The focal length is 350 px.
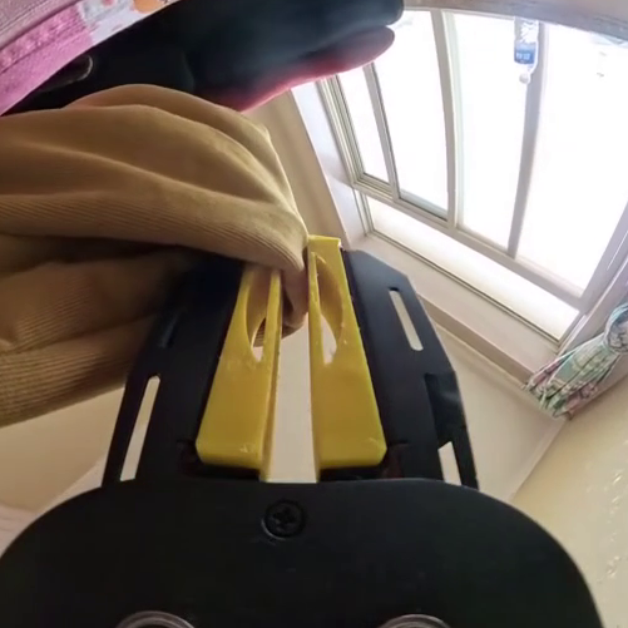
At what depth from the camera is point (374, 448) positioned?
70mm

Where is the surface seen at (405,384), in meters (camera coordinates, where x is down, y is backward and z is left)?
(0.016, -0.080, -0.021)

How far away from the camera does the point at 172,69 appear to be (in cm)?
29.6

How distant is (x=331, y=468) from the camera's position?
69 millimetres

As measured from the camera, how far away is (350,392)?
0.258ft

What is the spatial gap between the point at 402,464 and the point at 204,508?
37 mm

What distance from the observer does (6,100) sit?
0.162 m

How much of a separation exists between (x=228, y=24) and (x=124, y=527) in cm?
42.0

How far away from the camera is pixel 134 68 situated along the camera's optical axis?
0.910 feet

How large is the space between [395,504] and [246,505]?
2.4 centimetres

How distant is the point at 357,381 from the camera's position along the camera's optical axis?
0.081 metres

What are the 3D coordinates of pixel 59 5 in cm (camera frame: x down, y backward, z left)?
(-17.1, -12.0, 15.2)

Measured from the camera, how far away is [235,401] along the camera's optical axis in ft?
0.249

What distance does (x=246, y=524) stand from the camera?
0.052 metres

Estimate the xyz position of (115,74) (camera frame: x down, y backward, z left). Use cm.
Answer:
(-23.5, -27.2, 20.6)

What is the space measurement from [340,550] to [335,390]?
0.117 ft
